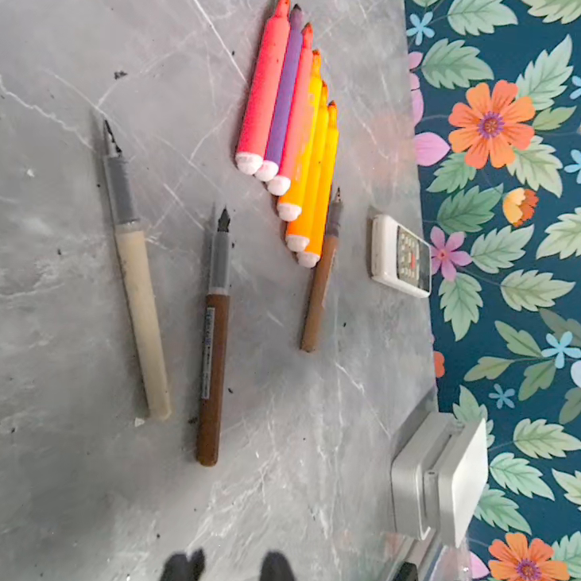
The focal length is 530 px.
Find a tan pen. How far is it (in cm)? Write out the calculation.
Position in the image: (334, 210)
Edges: (308, 351), (338, 188)
Span in the image = sqrt((338 - 308)^2 + (351 - 188)^2) = 166 px
Physical span ≈ 12.5 cm
Depth = focal length * physical span / span in the image = 530 * 12.5 / 166 = 39.9 cm
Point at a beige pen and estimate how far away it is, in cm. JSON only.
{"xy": [127, 223], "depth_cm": 22.6}
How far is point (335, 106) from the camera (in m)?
0.397
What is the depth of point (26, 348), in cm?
19.4
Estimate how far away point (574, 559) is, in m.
0.636
